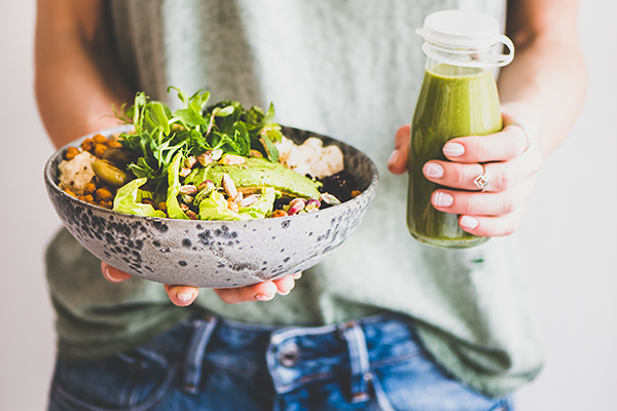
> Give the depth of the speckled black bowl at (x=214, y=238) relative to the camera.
Approx. 481 millimetres
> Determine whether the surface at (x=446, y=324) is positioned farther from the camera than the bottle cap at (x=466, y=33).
Yep
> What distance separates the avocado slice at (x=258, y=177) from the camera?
Approx. 533 millimetres
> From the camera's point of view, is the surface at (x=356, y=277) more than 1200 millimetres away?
Nope
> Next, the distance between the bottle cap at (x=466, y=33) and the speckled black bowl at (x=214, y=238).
Approx. 224 millimetres
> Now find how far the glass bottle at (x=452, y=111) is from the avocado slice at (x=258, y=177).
Approx. 156 millimetres
